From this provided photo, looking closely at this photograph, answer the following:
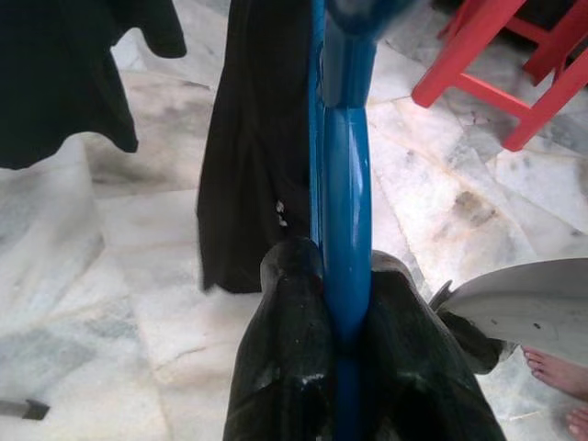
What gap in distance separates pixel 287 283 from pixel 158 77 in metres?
1.021

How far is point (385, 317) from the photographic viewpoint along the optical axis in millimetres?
61

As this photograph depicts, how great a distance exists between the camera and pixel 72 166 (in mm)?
831

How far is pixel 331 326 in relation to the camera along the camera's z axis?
0.213 ft

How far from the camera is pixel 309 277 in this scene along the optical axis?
0.071 m

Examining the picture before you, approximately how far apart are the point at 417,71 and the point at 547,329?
99.6 centimetres

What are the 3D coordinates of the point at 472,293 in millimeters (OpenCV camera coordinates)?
(182, 75, 388)

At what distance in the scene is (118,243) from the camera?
2.552ft

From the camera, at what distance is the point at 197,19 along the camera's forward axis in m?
1.045

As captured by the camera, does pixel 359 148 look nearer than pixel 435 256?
Yes

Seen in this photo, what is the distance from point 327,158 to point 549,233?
114.5 cm

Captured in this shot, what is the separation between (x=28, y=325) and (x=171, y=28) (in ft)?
1.958

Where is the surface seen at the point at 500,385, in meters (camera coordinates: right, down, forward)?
(0.456, 0.369, 0.836)

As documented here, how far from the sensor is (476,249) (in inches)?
36.96

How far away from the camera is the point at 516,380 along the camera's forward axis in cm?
84.6

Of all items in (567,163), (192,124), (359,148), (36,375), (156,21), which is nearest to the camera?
(359,148)

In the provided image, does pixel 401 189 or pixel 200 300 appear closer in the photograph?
pixel 200 300

